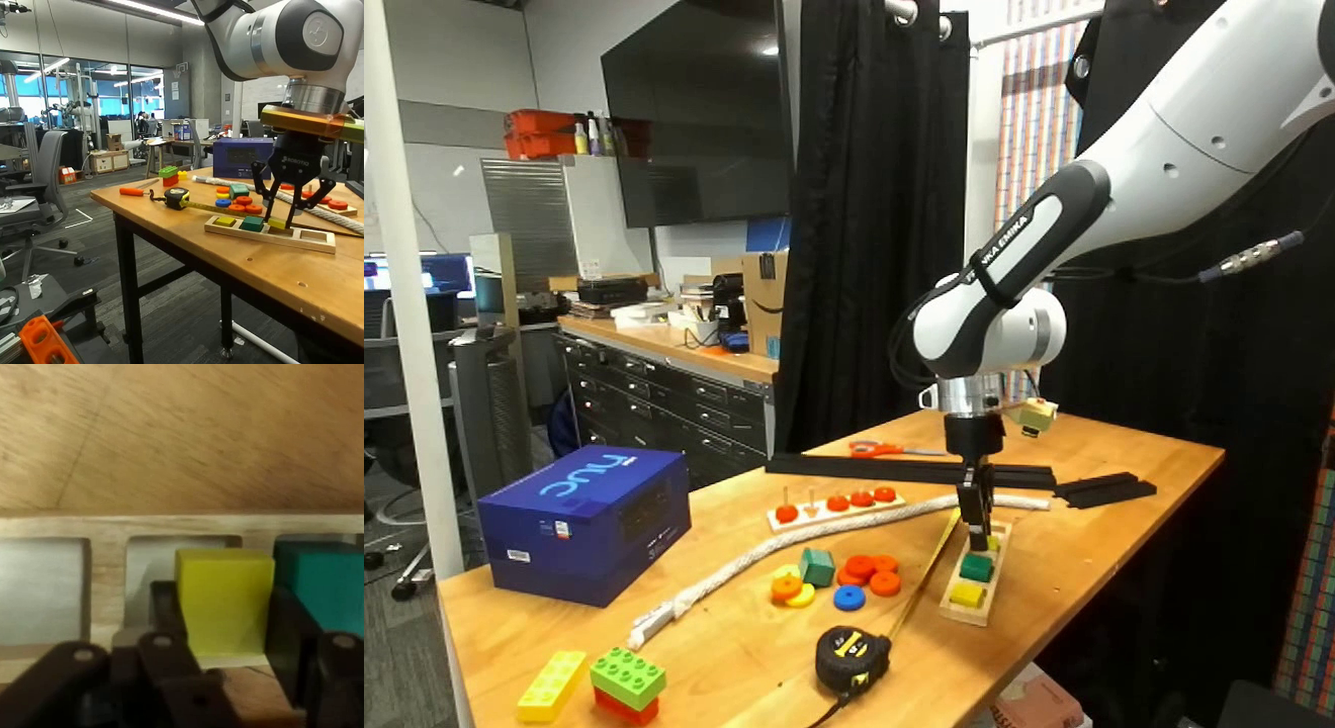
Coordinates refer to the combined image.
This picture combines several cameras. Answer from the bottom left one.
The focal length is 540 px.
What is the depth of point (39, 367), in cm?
16.6
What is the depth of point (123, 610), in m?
0.176
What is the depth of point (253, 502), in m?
0.188
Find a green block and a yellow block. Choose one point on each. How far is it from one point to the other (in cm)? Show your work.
Green block: pixel (341, 586), depth ≈ 17.2 cm
Yellow block: pixel (225, 604), depth ≈ 16.2 cm
Offset in the image plane ≈ 3.9 cm
Depth offset = 17.2 − 16.2 = 1.0 cm
Distance = √(offset in the image plane² + depth offset²) = √(3.9² + 1.0²) = 4.0 cm
